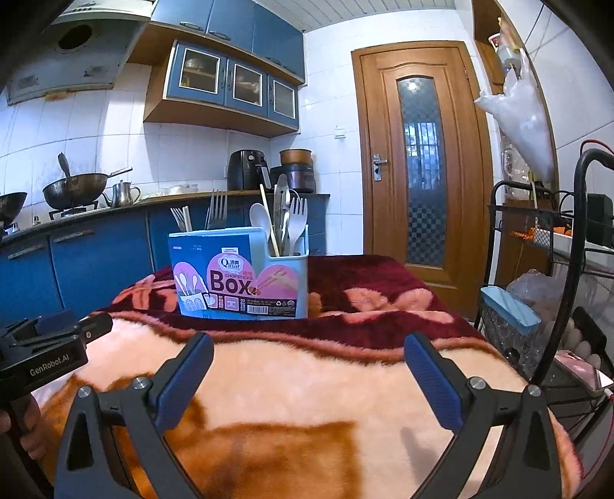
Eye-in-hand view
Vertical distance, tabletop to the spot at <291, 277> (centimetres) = 5
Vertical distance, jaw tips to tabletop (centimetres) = 7
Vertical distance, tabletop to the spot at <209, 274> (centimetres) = 6
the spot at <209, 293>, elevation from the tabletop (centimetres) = 3
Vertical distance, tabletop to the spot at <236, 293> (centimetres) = 3
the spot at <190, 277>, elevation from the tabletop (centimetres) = 6
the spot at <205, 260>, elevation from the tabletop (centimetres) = 8
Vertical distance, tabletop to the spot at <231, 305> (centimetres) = 2
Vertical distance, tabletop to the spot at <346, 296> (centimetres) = 0
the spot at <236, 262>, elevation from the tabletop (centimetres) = 8
